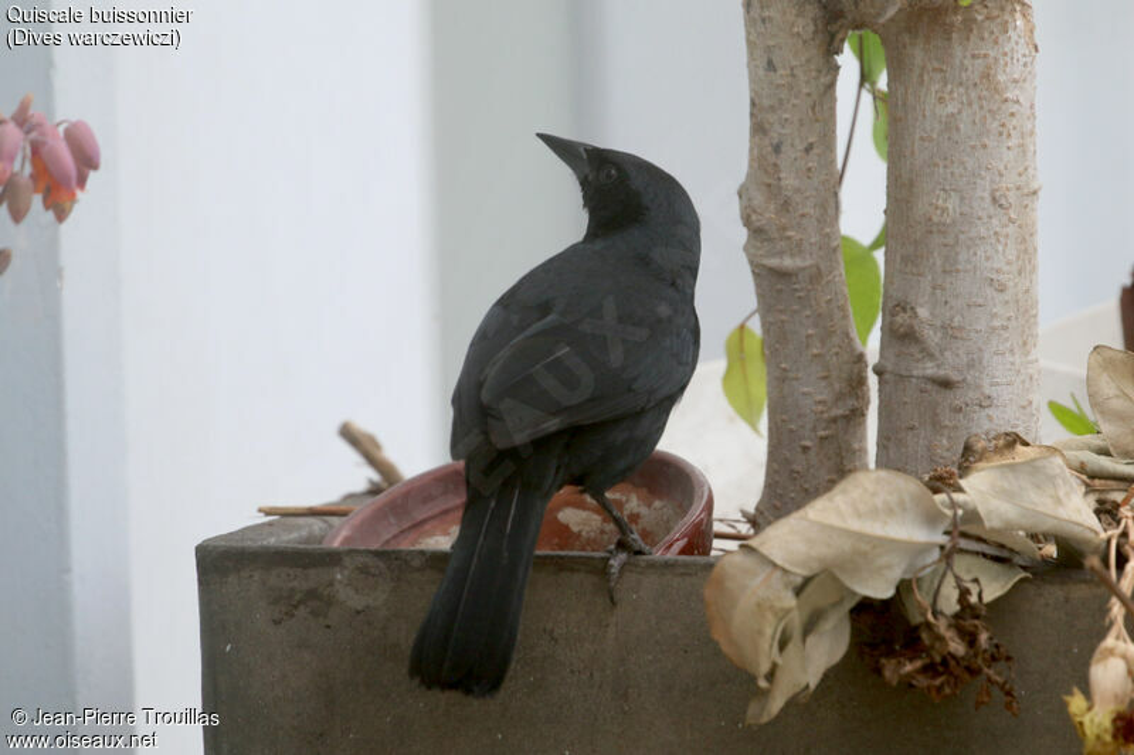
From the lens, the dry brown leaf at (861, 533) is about 643 millimeters away.
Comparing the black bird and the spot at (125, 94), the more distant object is the spot at (125, 94).
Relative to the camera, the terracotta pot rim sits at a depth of 790 millimeters.
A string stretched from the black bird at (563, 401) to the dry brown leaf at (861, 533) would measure 164 millimeters.
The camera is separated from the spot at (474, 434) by 764 millimeters.
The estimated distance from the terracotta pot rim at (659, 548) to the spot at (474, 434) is 99 millimeters.
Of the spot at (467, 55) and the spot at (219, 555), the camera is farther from the spot at (467, 55).
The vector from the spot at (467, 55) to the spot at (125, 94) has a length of 189 millimeters.
